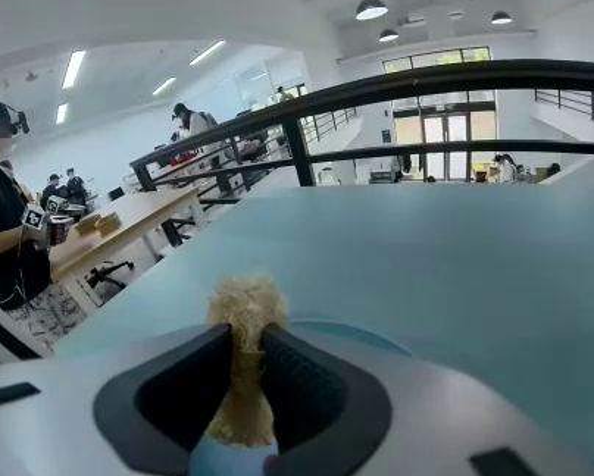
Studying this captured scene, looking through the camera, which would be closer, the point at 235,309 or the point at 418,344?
the point at 235,309

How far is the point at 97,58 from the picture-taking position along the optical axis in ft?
7.37

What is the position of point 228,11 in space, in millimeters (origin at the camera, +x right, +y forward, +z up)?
(-748, 1966, 3045)

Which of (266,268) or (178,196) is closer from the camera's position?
(266,268)

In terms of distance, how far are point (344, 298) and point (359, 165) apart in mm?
6595

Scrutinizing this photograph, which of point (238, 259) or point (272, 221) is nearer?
point (238, 259)

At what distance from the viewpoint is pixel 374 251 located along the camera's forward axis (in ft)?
1.16

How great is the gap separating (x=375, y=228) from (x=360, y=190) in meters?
0.18

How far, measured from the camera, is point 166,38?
4.640 feet

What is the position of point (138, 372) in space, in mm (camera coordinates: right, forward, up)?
(-46, 52, -44)

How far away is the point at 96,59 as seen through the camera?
88.67 inches

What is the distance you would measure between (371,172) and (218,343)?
702.4 cm

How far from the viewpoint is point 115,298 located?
0.35 meters

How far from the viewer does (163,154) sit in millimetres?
1185

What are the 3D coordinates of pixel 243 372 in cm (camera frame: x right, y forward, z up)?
(-2.4, 9.9, -6.7)

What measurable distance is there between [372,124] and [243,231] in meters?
7.20

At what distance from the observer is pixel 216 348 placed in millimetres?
86

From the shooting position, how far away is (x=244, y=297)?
0.11m

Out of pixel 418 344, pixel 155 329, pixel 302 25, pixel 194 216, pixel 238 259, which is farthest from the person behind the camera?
pixel 302 25

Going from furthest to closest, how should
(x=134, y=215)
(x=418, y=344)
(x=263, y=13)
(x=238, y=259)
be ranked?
(x=263, y=13) → (x=134, y=215) → (x=238, y=259) → (x=418, y=344)

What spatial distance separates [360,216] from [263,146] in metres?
3.27

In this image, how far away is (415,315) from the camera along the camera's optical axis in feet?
0.81

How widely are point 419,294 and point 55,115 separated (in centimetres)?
653.3
